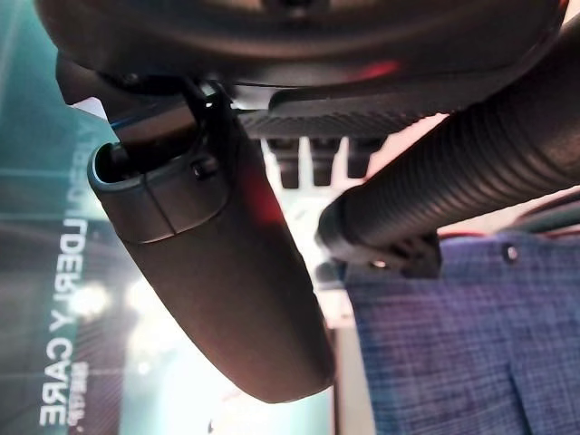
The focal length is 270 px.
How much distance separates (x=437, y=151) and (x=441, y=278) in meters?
0.144

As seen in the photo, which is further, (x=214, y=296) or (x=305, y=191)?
(x=305, y=191)

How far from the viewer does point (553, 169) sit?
63 mm

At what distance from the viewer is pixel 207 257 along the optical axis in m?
0.060

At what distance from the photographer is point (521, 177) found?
6.8 centimetres

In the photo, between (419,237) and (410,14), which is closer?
(410,14)

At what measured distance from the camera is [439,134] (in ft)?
0.269

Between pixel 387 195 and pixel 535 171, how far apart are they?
0.142ft

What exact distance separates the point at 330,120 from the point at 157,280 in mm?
56

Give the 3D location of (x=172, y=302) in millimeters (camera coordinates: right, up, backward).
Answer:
(-27, -18, -64)

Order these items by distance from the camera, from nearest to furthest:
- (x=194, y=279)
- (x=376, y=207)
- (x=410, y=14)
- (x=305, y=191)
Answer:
(x=410, y=14) → (x=194, y=279) → (x=376, y=207) → (x=305, y=191)

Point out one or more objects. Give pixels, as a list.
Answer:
- handle (453,190)

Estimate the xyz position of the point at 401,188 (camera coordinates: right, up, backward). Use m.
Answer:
(0.040, 0.014, -0.097)

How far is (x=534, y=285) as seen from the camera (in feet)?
0.679

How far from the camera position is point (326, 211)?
0.130m

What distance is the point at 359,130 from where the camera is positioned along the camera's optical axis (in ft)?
0.236

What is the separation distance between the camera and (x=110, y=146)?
0.059 metres

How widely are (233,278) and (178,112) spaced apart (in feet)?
0.120
